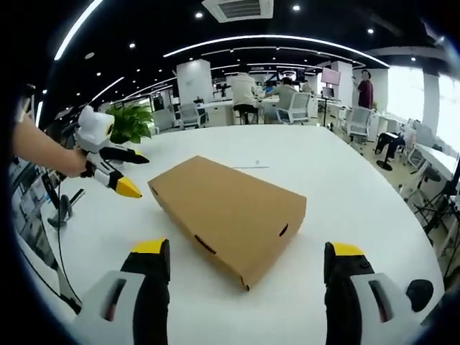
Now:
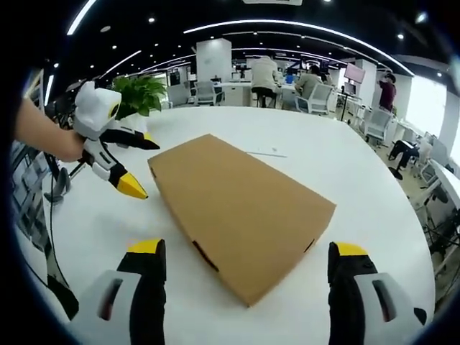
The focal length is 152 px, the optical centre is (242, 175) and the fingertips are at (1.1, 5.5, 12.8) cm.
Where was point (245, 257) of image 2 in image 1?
[235, 241]
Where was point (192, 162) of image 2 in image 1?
[187, 180]
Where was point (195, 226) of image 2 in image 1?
[195, 224]
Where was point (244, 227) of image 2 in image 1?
[233, 221]
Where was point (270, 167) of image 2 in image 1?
[252, 177]
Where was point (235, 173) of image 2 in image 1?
[222, 184]
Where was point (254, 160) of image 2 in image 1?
[237, 173]
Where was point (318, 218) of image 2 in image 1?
[294, 211]
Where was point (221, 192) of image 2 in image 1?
[212, 200]
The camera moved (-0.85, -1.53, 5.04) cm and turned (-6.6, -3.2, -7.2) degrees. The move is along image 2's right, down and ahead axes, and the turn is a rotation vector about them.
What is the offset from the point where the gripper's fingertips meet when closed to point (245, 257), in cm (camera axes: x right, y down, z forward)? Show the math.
In image 1: (235, 241)
Lens distortion: small
Without the rotation = (235, 241) rotated by (6.6, 3.2, 7.2) degrees = (237, 220)
Parallax in y = 220 − 257 = -37 px
Pixels from centre = 220 − 175 = 45 px
Depth = (focal length × move down − pixels from centre × move ahead) / parallax = (152 × (-1.53) − 45 × 5.04) / (-37) = (-232.56 − 226.8) / (-37) = -459.36 / (-37) = 12.4 cm
Right of the camera ≈ 0.3 cm
Down from the camera ≈ 7.4 cm
Offset = (right, down, depth) − fingertips = (0.3, 7.4, 12.4) − (1.1, 5.5, 12.8) = (-0.8, 1.9, -0.4) cm
Between the fingers? no
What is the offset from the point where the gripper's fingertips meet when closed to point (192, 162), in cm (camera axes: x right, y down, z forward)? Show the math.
In image 1: (187, 180)
Lens distortion: small
Without the rotation = (187, 180) rotated by (6.6, 3.2, 7.2) degrees = (197, 156)
Parallax in y = 156 − 162 = -6 px, too small to triangulate
Depth ≈ 24.2 cm
Right of the camera ≈ -8.2 cm
Down from the camera ≈ -2.1 cm
Offset = (right, down, depth) − fingertips = (-8.2, -2.1, 24.2) − (1.1, 5.5, 12.8) = (-9.3, -7.6, 11.4) cm
Between the fingers? no
